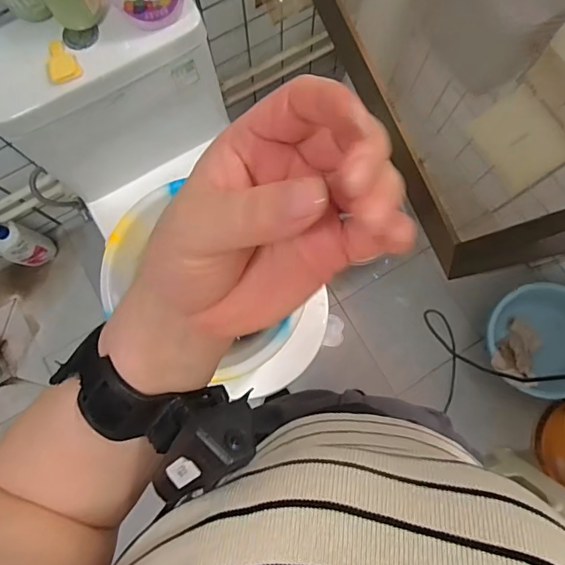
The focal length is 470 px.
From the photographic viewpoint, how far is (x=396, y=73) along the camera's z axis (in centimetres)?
128.1

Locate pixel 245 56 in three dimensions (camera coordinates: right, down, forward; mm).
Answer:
(-91, -575, 1130)

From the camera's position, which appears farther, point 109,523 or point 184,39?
point 184,39

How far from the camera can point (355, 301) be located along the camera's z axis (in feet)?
4.591

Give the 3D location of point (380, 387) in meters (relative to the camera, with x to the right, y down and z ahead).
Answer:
(0.270, 0.280, 1.312)

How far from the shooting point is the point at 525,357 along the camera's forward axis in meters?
1.269

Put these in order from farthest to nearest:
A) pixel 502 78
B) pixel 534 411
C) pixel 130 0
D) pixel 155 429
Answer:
pixel 534 411, pixel 502 78, pixel 130 0, pixel 155 429

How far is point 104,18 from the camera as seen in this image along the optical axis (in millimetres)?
681

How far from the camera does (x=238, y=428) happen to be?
23.3 centimetres

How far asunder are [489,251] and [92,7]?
2.142ft

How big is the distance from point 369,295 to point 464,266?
1003 millimetres

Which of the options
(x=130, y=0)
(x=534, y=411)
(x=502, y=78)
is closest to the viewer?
(x=130, y=0)

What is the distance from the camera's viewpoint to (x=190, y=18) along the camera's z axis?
27.02 inches

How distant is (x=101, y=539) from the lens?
0.274m

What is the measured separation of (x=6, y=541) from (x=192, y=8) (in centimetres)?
70.7

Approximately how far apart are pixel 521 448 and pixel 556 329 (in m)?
0.337

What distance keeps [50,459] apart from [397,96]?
1.316 m

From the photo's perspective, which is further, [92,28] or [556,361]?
[556,361]

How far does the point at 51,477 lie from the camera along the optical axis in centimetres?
25.8

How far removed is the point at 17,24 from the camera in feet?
2.382

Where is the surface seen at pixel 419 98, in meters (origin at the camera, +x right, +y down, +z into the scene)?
(0.393, -0.529, 1.281)

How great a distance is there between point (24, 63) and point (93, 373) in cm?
75.1

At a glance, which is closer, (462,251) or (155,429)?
(155,429)
